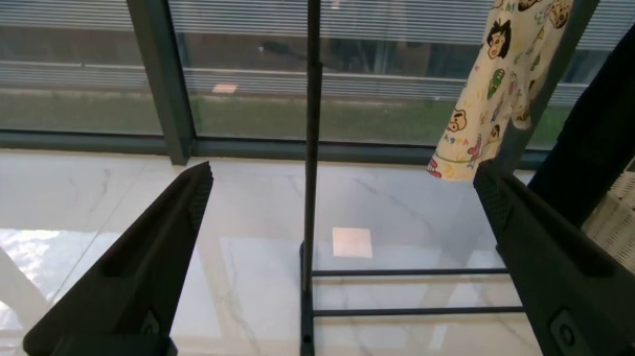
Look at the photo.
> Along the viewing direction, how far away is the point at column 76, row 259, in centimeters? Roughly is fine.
108 cm.
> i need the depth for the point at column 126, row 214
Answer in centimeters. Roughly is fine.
123 cm.
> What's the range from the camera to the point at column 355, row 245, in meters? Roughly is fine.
1.17 m.
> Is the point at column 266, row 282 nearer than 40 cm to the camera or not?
No.
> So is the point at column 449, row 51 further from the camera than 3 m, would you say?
No.
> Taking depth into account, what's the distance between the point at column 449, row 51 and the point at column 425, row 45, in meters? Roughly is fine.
0.10 m.
